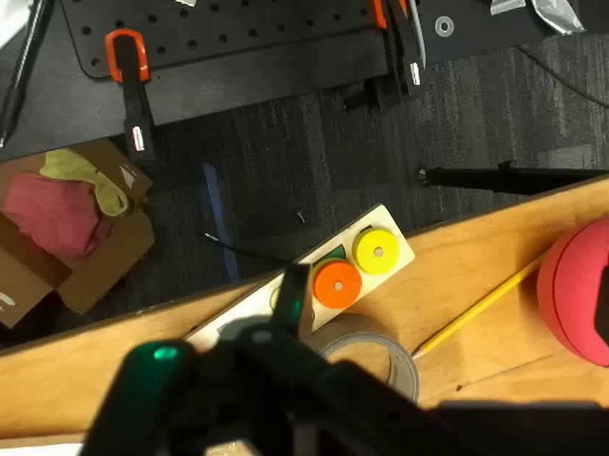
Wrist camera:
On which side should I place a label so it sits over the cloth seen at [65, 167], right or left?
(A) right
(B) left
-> B
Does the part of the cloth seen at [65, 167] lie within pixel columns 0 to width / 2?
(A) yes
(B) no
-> A
